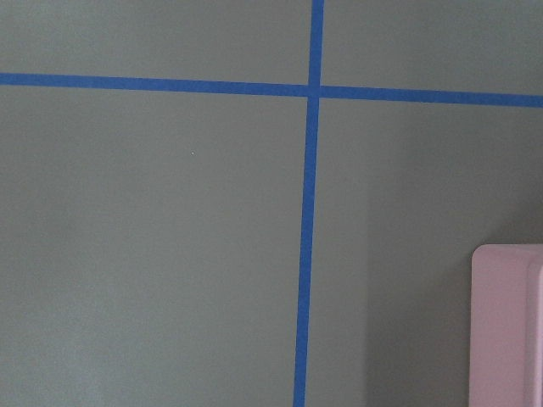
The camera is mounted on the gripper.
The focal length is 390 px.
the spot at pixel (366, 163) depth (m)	0.331
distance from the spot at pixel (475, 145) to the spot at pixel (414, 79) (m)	0.075
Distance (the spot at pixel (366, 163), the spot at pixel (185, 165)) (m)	0.152
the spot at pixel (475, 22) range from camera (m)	0.324
